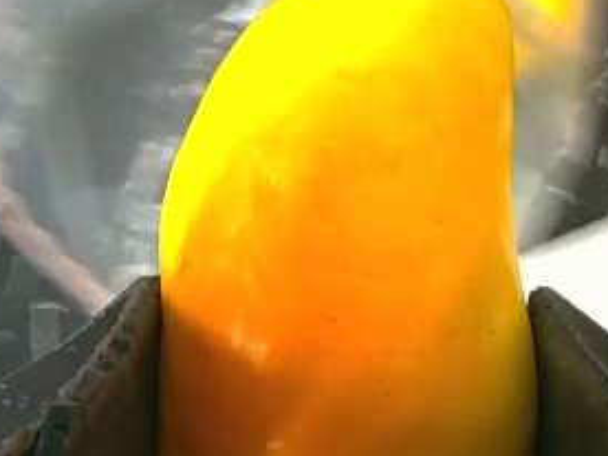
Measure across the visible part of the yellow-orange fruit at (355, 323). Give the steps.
True size ~ 5.3 cm
Edge pixels: (164, 323), (527, 323)
Apparent size = 527 - 164 = 363 px
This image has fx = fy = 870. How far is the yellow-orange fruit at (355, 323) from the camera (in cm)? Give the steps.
Depth = focal length * true size / apparent size = 870 * 5.3 / 363 = 12.7 cm
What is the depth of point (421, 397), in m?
0.112
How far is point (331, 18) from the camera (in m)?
0.126
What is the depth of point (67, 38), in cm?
54.2
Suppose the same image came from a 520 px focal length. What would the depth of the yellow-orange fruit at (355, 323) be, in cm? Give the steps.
Depth = focal length * true size / apparent size = 520 * 5.3 / 363 = 7.6 cm
